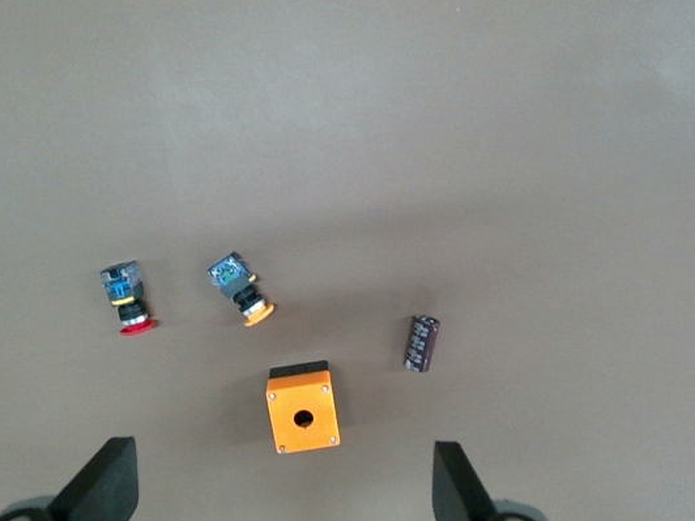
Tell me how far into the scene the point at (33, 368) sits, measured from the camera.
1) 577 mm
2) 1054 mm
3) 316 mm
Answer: 1
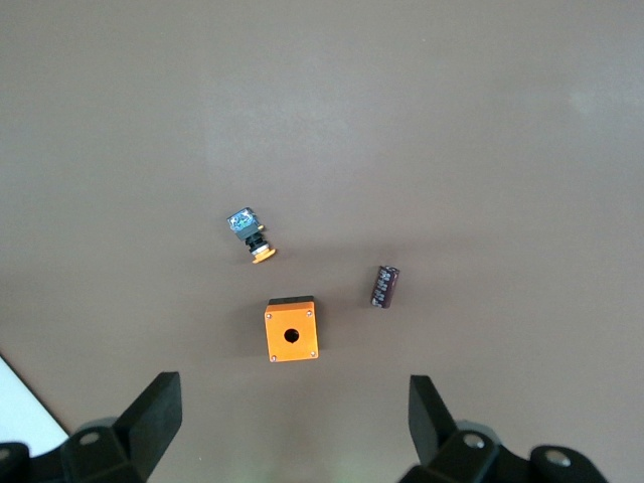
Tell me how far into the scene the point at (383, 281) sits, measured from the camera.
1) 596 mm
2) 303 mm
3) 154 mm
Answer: 1
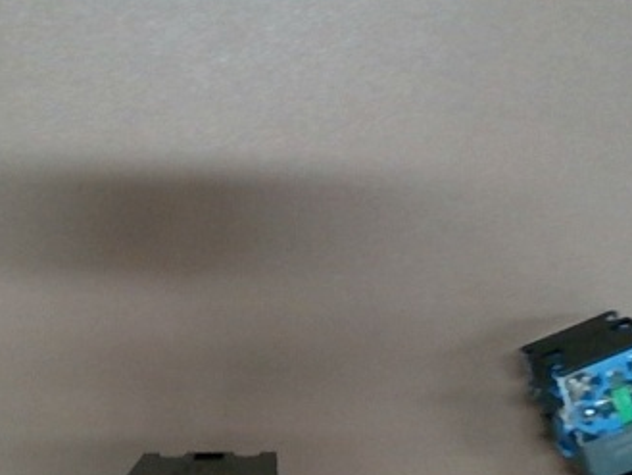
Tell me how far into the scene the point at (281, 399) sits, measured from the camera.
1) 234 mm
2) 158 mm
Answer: 1
